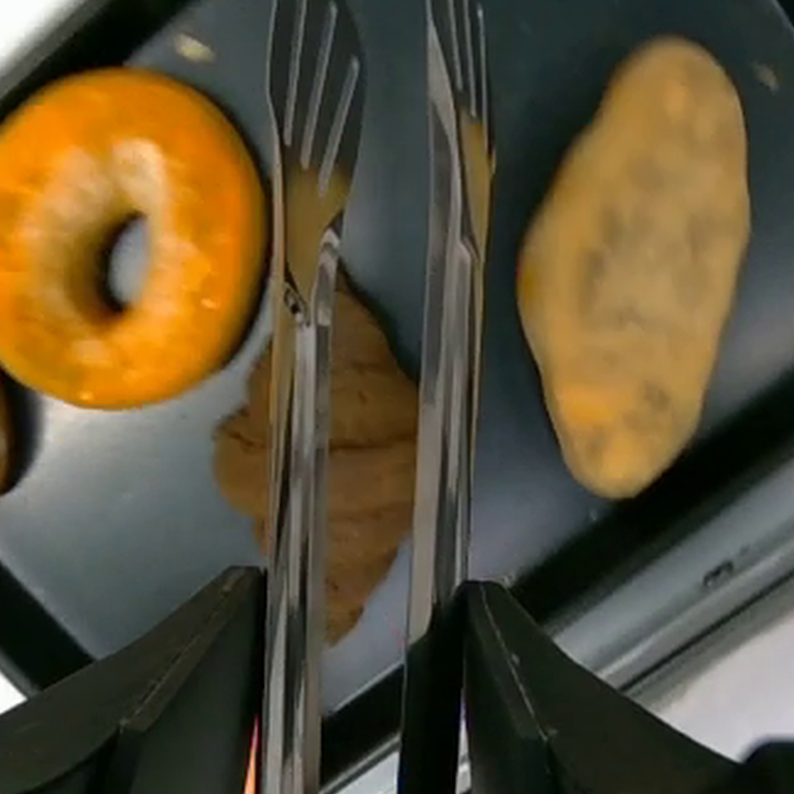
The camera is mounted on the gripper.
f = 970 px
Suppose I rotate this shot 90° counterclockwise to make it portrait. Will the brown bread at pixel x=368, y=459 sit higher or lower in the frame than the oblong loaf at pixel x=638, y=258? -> Lower
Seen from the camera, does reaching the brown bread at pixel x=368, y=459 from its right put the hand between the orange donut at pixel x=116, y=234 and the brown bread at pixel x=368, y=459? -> No
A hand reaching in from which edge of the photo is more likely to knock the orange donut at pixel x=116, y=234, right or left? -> Left
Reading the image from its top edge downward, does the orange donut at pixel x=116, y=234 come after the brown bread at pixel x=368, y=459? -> No
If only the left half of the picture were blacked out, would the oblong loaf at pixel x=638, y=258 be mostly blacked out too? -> No
